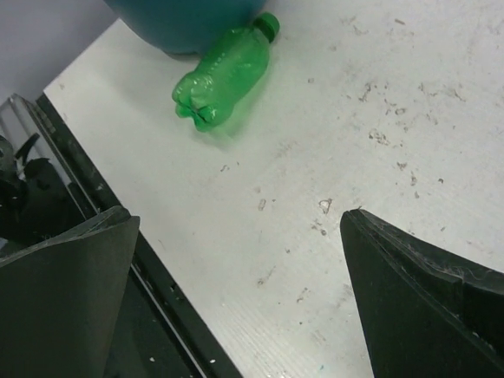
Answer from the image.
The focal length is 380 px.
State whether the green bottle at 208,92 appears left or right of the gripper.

Left for the green bottle at 208,92.

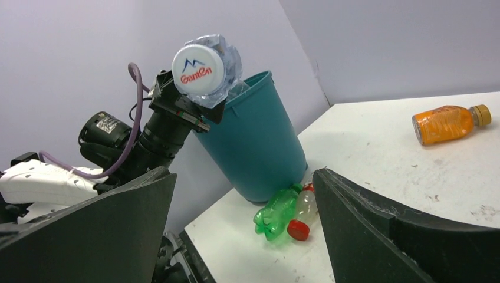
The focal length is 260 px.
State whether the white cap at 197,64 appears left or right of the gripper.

Left for the white cap at 197,64.

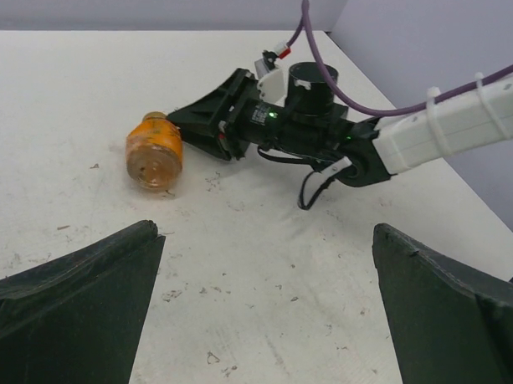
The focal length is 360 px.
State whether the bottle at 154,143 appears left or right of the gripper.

Left for the bottle at 154,143.

